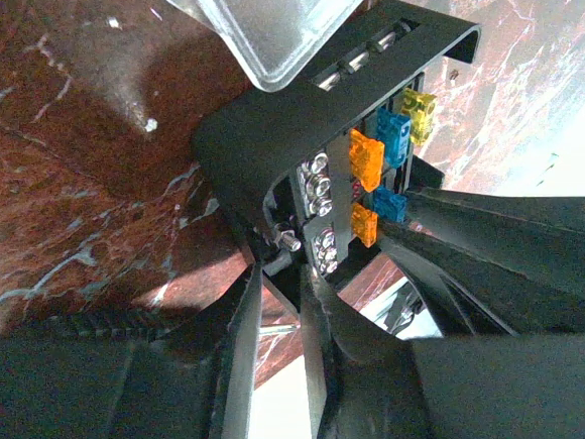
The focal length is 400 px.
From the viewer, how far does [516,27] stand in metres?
0.217

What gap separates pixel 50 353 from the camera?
3.3 centimetres

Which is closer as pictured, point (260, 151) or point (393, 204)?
point (260, 151)

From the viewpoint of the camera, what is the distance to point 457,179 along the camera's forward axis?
0.988ft

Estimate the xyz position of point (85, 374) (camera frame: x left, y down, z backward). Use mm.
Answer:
(17, 13, -32)

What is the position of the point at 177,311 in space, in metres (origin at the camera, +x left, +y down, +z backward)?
(0.044, 0.035, -0.148)

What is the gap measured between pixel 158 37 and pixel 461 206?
0.107 metres

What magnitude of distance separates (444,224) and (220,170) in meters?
0.095

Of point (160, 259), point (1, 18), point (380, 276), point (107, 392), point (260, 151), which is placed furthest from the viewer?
point (380, 276)

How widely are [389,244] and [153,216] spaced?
0.083 m

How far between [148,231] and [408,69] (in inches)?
3.37

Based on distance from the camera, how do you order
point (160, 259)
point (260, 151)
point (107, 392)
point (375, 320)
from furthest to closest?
point (375, 320) → point (160, 259) → point (260, 151) → point (107, 392)

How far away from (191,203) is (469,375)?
10.1 cm

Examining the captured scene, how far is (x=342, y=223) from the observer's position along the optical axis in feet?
0.465

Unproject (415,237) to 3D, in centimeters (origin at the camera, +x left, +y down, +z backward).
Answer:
(-4.2, 0.6, -13.7)

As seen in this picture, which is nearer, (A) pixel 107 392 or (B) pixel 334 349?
(A) pixel 107 392

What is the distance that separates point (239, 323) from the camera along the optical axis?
3.67 inches

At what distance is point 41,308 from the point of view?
4.09 inches

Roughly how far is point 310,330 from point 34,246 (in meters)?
0.074

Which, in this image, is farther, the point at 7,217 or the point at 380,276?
the point at 380,276

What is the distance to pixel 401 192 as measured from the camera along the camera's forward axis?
161mm

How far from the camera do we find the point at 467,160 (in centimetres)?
29.2

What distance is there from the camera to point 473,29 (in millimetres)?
114
